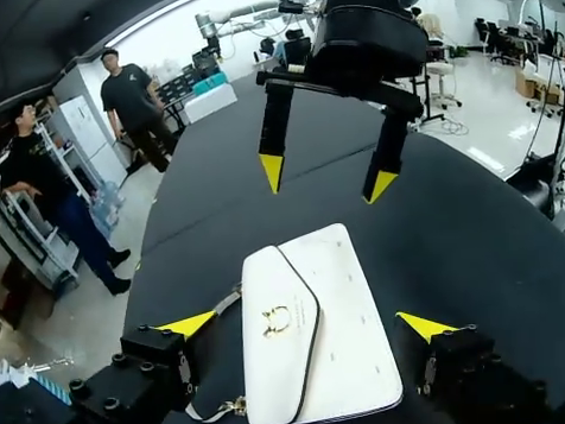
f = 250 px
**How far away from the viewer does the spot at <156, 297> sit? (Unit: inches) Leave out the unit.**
15.3

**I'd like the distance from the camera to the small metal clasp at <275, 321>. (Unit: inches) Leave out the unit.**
8.8

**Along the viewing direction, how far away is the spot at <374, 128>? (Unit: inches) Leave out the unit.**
22.2

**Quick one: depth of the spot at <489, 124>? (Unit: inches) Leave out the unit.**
72.8

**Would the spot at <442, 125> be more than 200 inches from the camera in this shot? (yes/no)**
no

